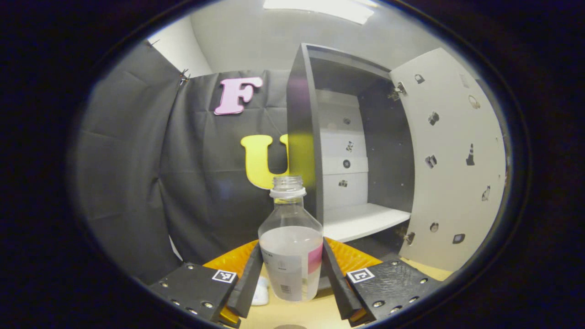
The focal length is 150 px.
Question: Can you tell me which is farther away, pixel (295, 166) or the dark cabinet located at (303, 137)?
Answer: Pixel (295, 166)

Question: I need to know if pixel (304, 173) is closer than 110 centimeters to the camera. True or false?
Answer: True

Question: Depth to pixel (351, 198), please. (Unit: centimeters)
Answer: 73.3 centimeters

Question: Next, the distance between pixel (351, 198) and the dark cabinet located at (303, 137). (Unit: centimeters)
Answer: 51.3 centimeters

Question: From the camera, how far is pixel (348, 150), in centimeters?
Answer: 73.9 centimeters

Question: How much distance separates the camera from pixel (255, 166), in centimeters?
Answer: 84.8 centimeters

